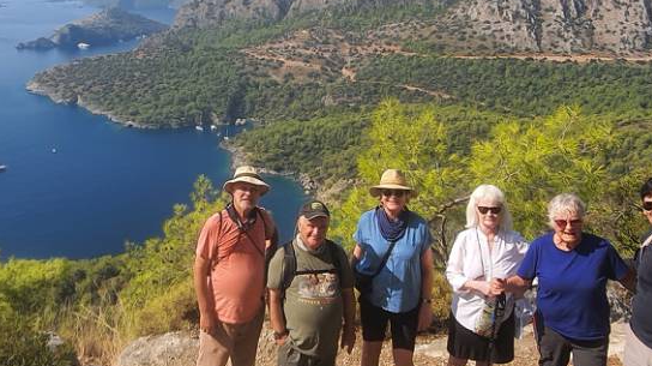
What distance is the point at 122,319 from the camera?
648 cm

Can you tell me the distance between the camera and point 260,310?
3.61 m

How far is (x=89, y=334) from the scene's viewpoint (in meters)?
5.79

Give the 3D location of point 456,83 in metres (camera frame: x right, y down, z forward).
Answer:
(15.43, -12.48, 77.44)

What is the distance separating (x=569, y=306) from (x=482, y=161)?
26.4 feet

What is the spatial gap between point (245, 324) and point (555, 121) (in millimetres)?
8916

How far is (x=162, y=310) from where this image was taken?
624cm

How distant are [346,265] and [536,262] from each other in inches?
39.6

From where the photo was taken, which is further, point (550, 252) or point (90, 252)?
point (90, 252)

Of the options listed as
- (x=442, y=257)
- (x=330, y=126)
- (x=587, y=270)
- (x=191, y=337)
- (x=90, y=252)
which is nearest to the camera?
(x=587, y=270)

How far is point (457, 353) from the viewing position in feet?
12.3

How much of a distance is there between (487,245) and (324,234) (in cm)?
97

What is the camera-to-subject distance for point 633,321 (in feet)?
10.5

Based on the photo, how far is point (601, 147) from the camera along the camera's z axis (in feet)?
37.7

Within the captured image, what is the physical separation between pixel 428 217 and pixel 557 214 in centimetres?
766

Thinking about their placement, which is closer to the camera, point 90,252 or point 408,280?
point 408,280

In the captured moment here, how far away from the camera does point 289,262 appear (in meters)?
3.34

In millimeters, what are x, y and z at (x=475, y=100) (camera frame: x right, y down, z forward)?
(16494, -9619, 72250)

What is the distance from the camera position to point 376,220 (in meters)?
3.63

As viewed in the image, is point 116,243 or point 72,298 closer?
point 72,298

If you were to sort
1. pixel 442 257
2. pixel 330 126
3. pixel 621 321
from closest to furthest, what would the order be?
1. pixel 621 321
2. pixel 442 257
3. pixel 330 126

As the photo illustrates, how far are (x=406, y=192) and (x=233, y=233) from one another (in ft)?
3.41

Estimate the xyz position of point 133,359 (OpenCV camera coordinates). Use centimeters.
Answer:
(-178, 162, 511)
